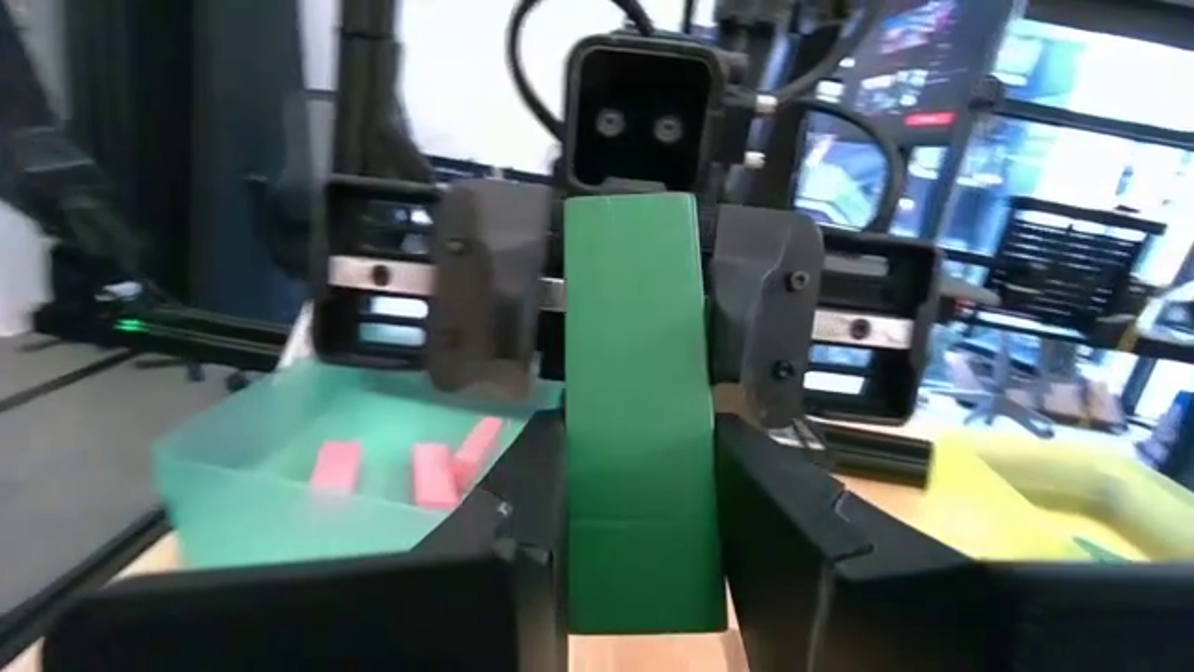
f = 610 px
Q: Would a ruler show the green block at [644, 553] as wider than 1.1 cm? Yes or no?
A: yes
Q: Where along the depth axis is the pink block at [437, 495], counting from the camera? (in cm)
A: 38.7 cm
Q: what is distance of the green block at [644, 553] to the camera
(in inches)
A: 3.6 in
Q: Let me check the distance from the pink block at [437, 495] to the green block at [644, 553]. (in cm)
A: 32.5 cm
